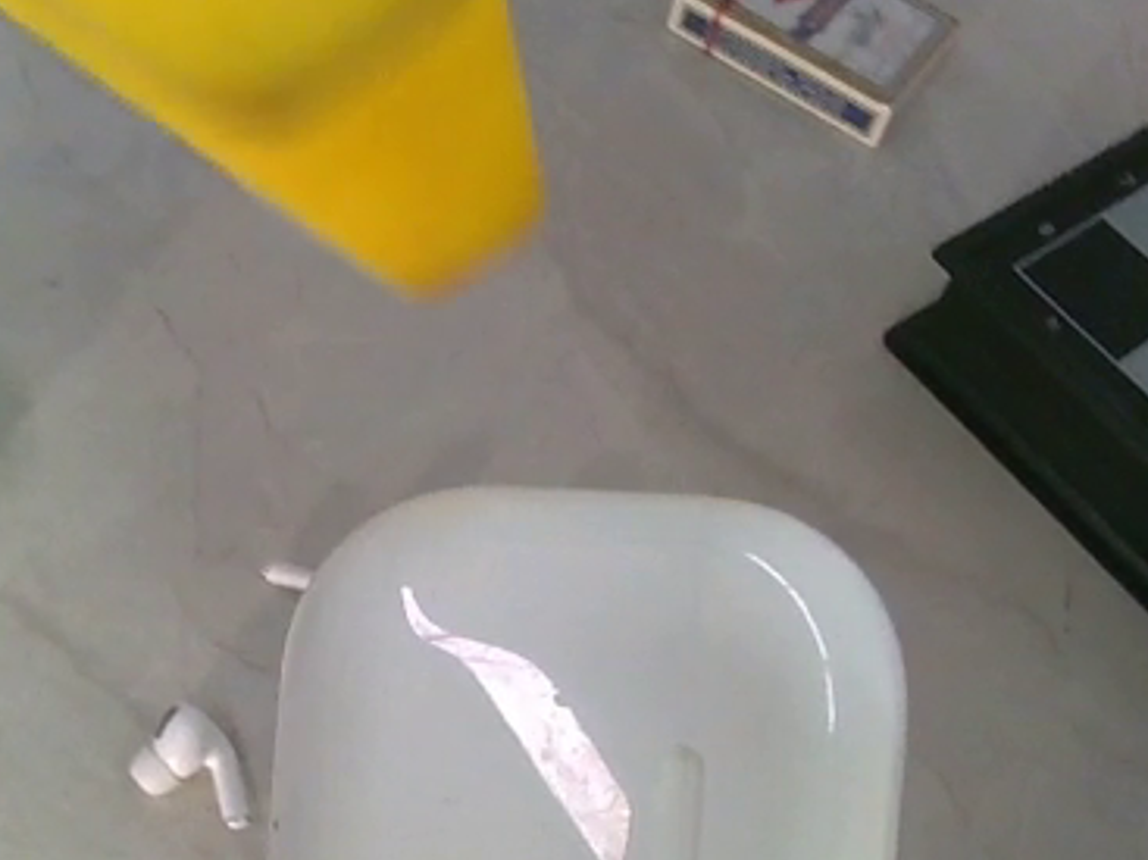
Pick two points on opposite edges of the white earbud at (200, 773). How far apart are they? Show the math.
Actual span ~ 3.0 cm
Edges: (154, 736), (249, 812)
Span in the image = sqrt((249 - 154)**2 + (812 - 736)**2) = 122 px
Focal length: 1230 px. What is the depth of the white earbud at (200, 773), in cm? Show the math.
Distance from the camera = focal length * actual span / span in the image = 1230 * 3.0 / 122 = 30.2 cm
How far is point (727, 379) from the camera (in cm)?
37.6
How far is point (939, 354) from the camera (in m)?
0.380
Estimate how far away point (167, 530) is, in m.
0.329
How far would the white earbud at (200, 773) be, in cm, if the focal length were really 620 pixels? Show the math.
Distance from the camera = focal length * actual span / span in the image = 620 * 3.0 / 122 = 15.2 cm
